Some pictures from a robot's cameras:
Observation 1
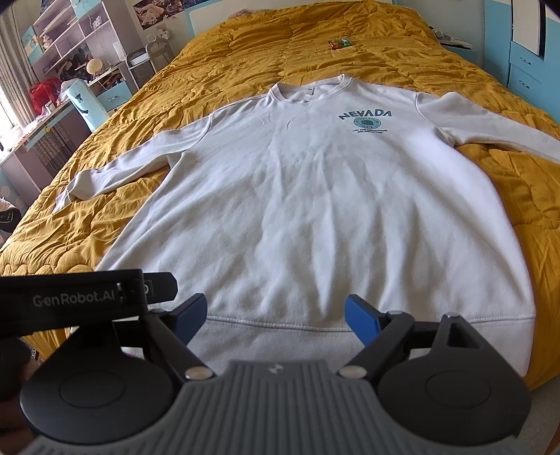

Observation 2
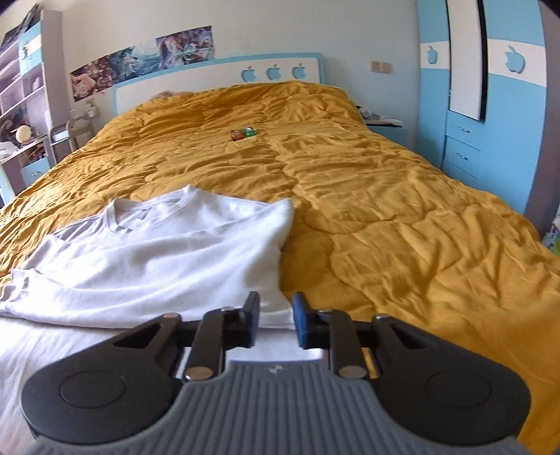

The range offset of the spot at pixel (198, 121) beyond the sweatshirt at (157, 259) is 1029 millimeters.
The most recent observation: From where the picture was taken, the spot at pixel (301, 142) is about 769 millimeters away.
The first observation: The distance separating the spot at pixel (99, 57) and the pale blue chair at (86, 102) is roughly 1138 millimeters.
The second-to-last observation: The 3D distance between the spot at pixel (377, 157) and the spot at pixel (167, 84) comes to 1174 millimeters.
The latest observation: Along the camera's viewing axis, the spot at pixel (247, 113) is 1306 millimeters out.
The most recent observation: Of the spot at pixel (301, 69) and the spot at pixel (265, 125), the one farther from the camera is the spot at pixel (301, 69).
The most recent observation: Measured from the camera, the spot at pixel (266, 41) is 1463 millimeters away.
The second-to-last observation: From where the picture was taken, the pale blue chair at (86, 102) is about 1011 millimeters away.
